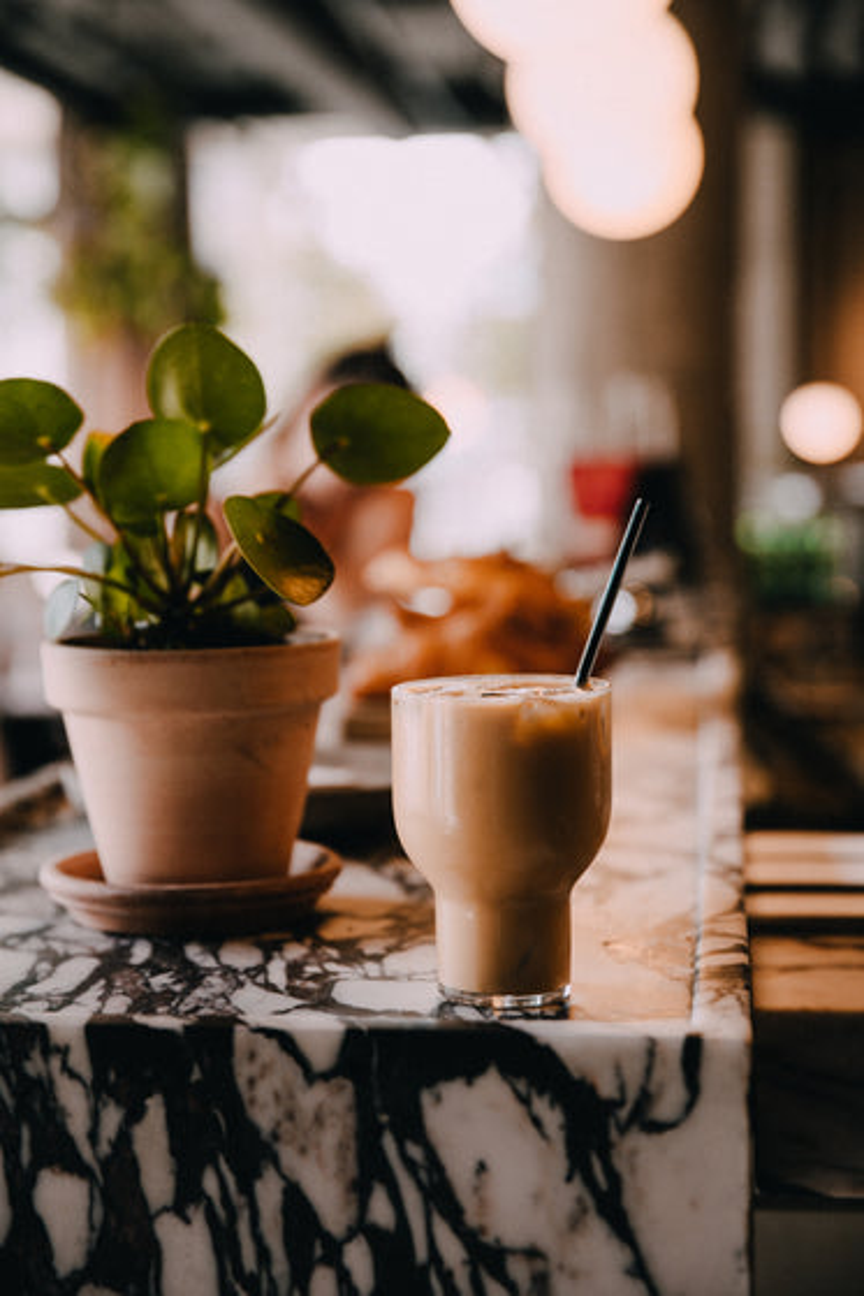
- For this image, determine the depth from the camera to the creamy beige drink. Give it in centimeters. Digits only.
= 82.7
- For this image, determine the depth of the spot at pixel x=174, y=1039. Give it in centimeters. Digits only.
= 83.6
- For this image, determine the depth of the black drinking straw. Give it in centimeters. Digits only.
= 86.4
